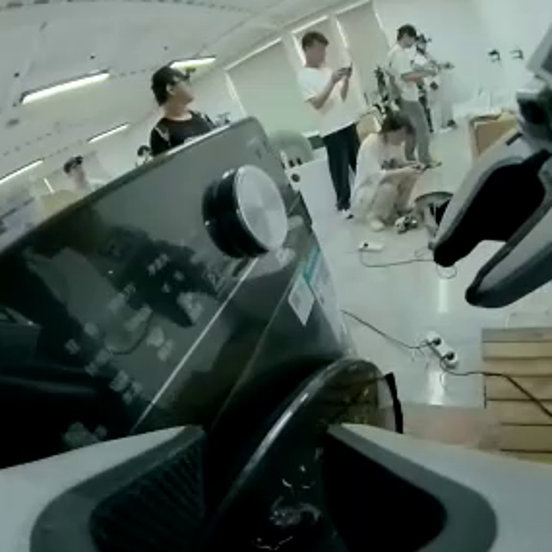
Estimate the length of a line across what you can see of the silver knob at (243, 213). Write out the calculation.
Physical size ≈ 5.8 cm
Edge pixels: (229, 173), (259, 254)
Apparent size = √((259 - 229)² + (254 - 173)²) = 86 px
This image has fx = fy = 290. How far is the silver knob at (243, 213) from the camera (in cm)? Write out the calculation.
Distance from the camera = focal length × physical size / apparent size = 290 × 5.8 / 86 = 19.6 cm
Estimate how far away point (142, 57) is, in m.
3.53
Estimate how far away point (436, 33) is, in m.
2.98
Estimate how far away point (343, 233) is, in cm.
247.0
